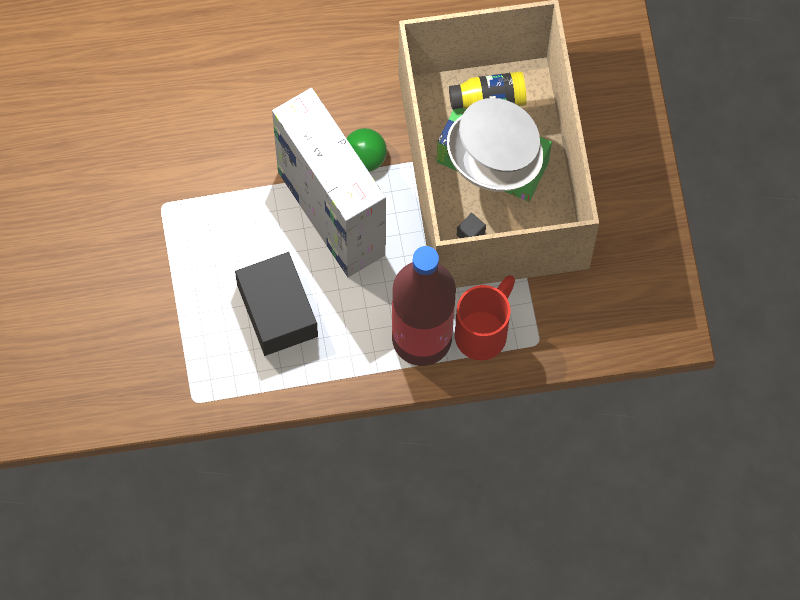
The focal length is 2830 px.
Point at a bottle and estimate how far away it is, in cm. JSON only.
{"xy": [489, 89], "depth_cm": 354.2}
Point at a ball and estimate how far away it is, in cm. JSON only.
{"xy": [368, 147], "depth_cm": 357.9}
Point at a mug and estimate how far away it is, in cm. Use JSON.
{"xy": [483, 320], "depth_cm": 356.2}
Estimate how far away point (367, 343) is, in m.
3.56
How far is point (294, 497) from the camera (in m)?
4.17
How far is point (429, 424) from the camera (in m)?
4.21
